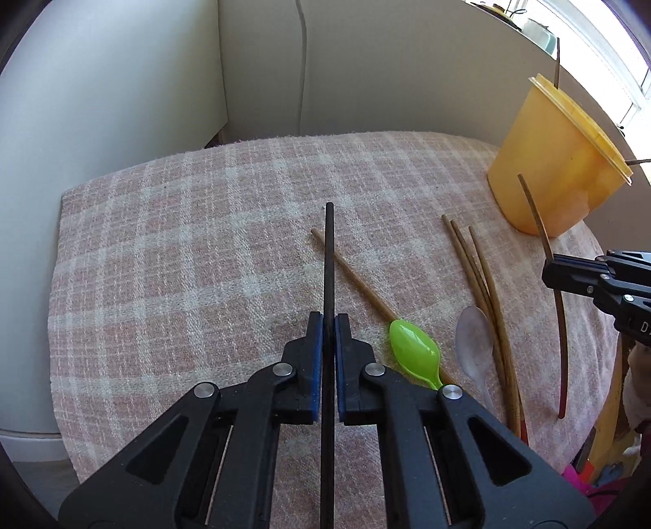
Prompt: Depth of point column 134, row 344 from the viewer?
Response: Close to 14.6cm.

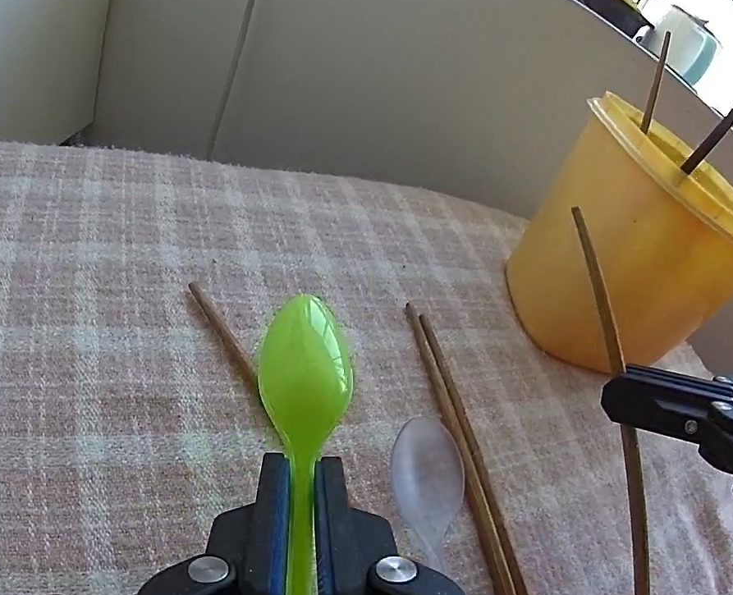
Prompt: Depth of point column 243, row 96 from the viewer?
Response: Close to 47.7cm.

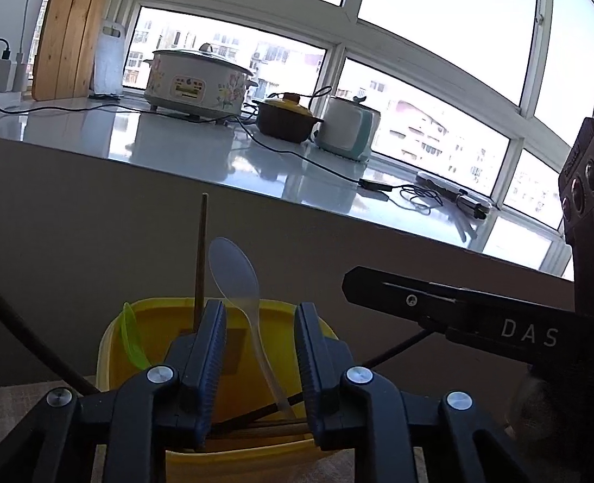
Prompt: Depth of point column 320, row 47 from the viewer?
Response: Close to 94.6cm.

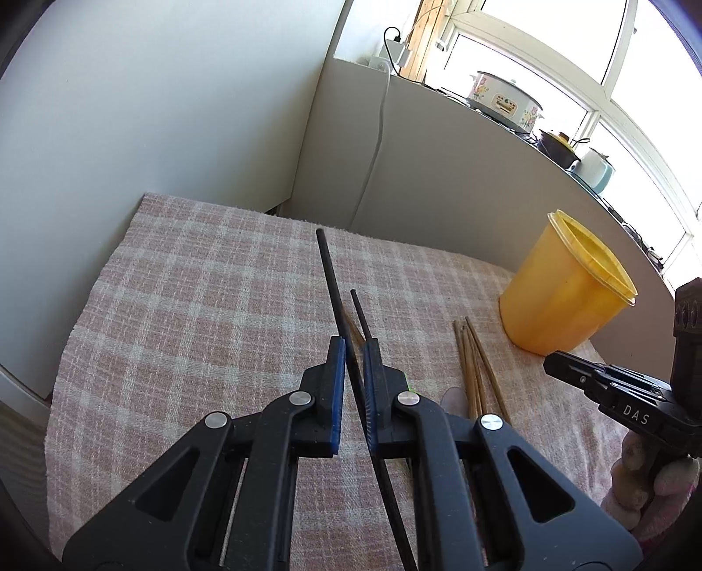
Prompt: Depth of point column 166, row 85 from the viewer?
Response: Close to 17.0cm.

